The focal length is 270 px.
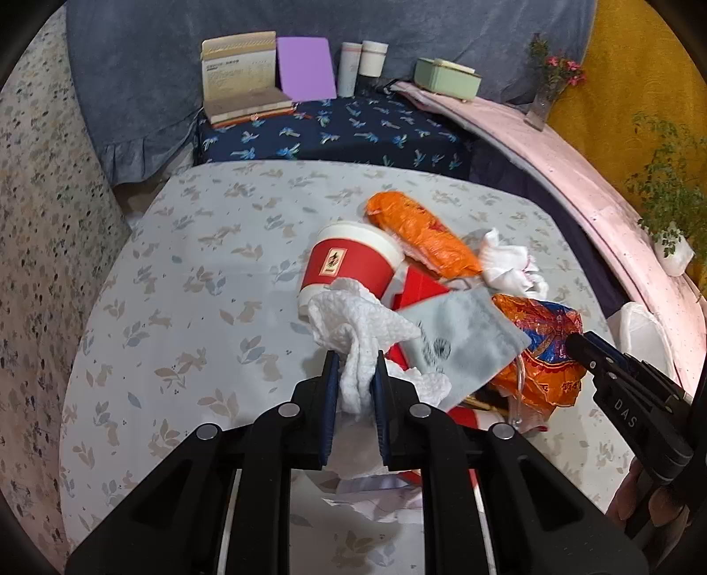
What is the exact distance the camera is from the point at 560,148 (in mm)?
713

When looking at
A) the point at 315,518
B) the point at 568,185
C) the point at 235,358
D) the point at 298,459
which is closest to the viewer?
the point at 298,459

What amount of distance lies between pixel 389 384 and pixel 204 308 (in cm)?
19.7

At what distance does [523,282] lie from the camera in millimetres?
268

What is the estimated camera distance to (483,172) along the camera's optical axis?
73.2cm

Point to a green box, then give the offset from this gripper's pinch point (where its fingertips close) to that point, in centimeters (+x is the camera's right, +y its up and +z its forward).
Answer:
(446, 77), offset (28.2, 67.6, 48.5)

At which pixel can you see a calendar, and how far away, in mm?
[239, 70], 502 mm

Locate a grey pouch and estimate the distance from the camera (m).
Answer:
(459, 340), 0.174 m

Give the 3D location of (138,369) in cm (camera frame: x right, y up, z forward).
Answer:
(-18.8, -7.2, 17.4)

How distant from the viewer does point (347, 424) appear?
102 mm

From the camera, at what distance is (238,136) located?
1.541 ft

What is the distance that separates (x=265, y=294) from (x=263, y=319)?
0.03m

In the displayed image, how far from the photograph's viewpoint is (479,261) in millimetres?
285

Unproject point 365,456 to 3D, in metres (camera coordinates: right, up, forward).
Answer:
(0.005, -0.074, 0.101)

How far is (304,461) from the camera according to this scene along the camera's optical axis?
0.06 meters

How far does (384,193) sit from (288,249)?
12.8cm

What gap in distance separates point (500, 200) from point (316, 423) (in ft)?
1.49

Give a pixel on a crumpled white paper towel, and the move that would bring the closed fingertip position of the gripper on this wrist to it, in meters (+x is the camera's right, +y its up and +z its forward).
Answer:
(353, 322), offset (0.000, 0.019, -0.009)

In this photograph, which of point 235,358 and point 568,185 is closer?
point 235,358

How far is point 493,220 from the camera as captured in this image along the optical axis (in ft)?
1.17

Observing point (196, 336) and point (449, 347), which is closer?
point (449, 347)

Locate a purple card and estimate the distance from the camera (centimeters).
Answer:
[305, 66], 58.5 centimeters
